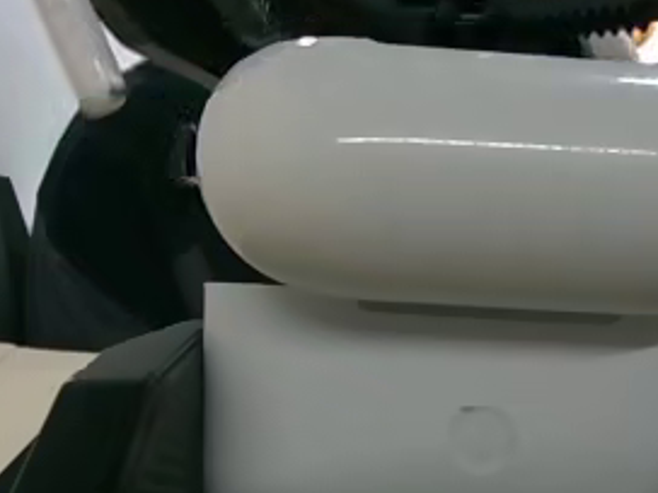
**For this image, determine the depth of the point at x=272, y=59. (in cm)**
8.7 cm

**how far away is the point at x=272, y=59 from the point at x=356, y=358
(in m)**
0.028 m

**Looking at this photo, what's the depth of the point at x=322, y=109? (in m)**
0.081 m

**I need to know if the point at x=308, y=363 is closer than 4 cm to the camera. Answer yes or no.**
No

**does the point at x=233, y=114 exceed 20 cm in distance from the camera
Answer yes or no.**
No

